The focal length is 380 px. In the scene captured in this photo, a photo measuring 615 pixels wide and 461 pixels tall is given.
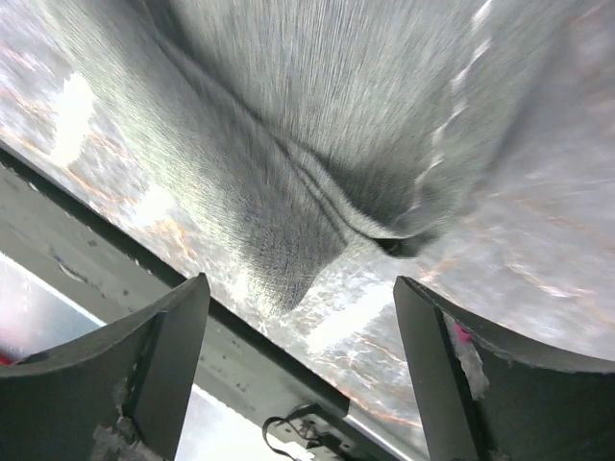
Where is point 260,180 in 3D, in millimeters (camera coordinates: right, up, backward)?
(-21, 24, -172)

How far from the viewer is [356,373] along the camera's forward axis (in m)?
0.28

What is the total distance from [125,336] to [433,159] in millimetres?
136

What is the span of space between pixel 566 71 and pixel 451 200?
0.06m

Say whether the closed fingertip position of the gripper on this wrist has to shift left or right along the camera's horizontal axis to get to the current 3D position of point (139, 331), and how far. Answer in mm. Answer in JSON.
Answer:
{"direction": "left", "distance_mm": 38}

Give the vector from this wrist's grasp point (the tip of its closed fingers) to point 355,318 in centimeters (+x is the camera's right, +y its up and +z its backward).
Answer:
(3.4, -3.5, -9.4)

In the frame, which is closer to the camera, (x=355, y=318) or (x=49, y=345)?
(x=355, y=318)

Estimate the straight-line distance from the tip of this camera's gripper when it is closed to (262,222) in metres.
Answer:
0.04

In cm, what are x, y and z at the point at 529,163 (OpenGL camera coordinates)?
(9.1, 2.8, -15.2)

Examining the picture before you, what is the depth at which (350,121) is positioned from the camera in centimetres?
16.5

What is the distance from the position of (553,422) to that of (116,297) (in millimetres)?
334

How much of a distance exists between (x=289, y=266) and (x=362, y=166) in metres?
0.06

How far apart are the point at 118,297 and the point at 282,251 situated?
8.51 inches

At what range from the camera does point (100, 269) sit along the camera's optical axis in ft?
1.00

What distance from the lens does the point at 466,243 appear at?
0.601ft

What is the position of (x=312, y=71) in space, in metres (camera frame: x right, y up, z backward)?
(0.003, 0.068, -0.158)

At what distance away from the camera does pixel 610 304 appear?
178mm

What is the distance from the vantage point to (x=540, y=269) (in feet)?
0.59

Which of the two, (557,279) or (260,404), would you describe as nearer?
(557,279)

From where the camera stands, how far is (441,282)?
0.666 ft

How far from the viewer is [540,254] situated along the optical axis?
174 millimetres

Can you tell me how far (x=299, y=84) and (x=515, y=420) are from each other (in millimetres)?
144

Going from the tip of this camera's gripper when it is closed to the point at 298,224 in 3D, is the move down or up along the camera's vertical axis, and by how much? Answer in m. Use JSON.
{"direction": "up", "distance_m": 0.024}

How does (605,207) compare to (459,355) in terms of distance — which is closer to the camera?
(459,355)

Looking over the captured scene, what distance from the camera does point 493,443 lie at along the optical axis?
0.07 meters

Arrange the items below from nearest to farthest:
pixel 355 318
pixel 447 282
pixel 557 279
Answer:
1. pixel 557 279
2. pixel 447 282
3. pixel 355 318

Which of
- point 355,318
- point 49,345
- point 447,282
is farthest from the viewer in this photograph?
point 49,345
